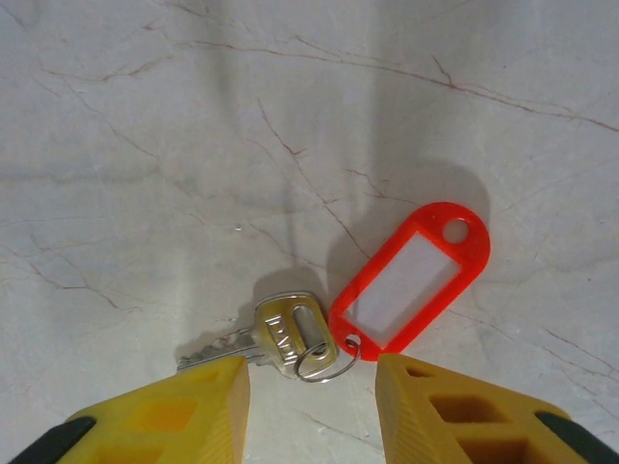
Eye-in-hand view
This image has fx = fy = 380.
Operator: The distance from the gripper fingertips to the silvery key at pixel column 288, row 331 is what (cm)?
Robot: approx. 1.7 centimetres
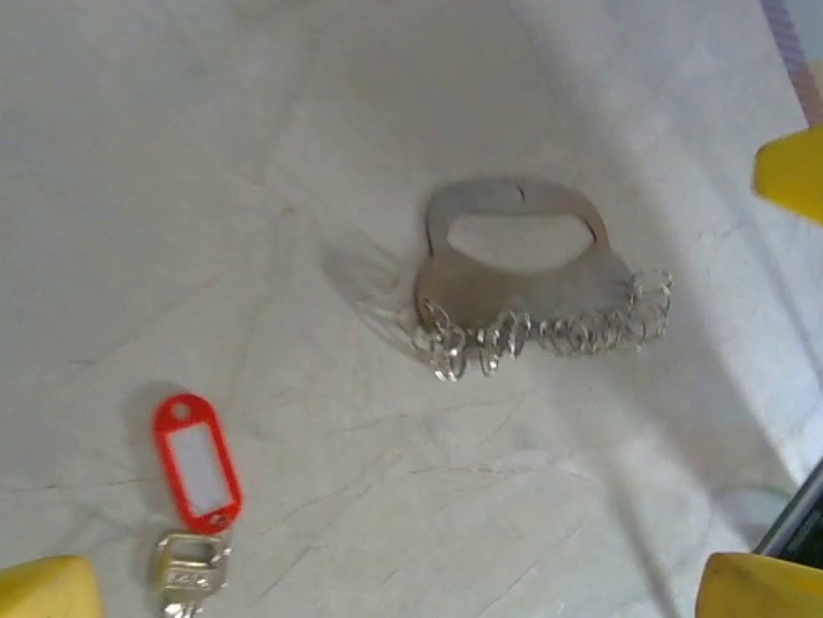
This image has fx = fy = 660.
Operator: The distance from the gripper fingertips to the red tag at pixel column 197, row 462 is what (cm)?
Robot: approx. 14.6 centimetres
